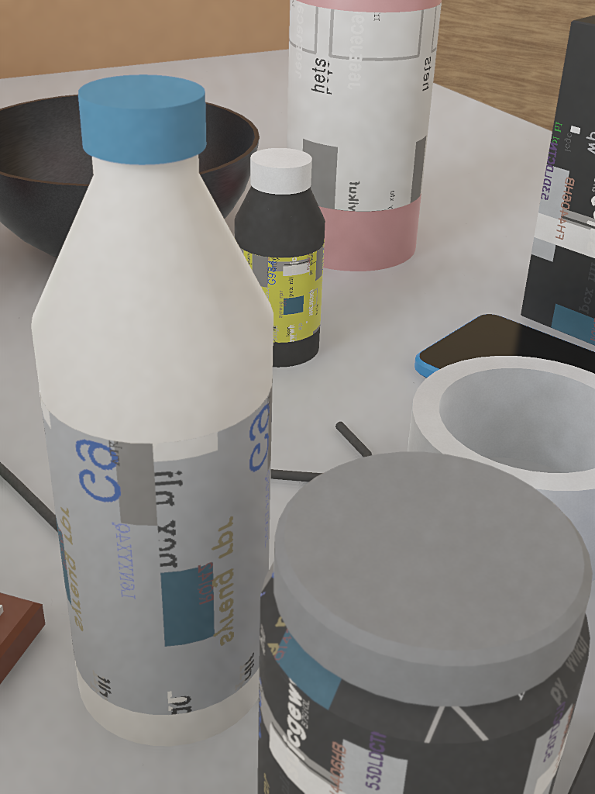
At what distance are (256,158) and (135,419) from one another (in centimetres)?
26.1

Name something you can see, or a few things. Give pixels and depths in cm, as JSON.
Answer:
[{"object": "jar", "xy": [420, 632], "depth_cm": 18.3}]

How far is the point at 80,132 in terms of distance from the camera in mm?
680

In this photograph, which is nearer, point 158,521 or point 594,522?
point 158,521

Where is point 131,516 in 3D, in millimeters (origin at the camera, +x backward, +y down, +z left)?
(-261, 32, 45)

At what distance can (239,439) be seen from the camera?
26.1 centimetres

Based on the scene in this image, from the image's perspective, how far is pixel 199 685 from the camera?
0.30 meters

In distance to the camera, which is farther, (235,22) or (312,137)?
(235,22)

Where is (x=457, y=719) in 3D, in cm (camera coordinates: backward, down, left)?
(-18.7, 6.2, -3.1)

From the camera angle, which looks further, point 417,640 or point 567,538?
point 567,538

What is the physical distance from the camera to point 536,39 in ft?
8.31

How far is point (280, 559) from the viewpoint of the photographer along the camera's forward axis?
0.20 metres

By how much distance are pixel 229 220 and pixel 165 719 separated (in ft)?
1.43

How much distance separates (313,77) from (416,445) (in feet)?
0.89

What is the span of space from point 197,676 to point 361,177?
0.36m

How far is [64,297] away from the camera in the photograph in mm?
243

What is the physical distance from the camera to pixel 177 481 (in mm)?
256

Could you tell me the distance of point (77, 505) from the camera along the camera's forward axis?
267 millimetres
